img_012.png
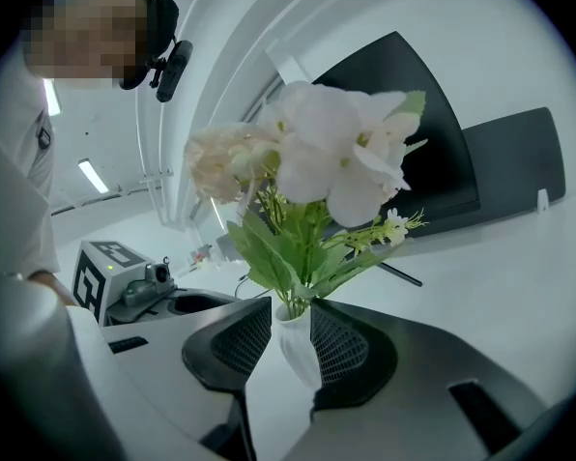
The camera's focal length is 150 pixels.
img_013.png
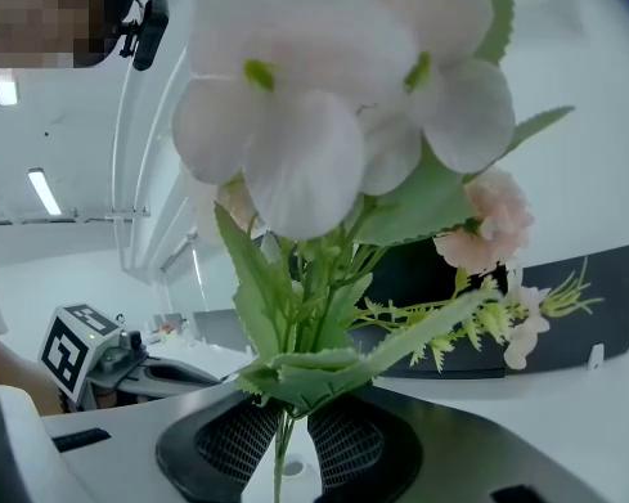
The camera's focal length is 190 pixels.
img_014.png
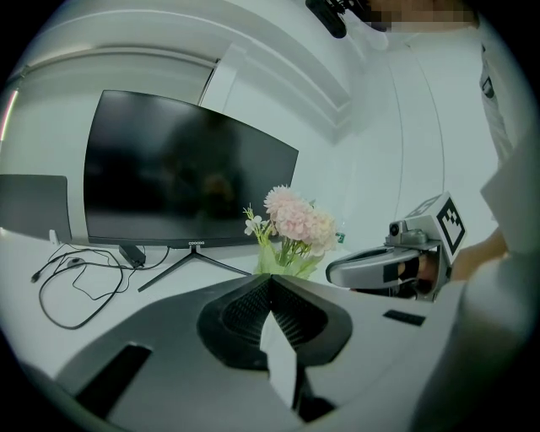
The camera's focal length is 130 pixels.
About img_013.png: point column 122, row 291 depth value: 2.30 meters
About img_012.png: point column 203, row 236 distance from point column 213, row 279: 2.14 meters
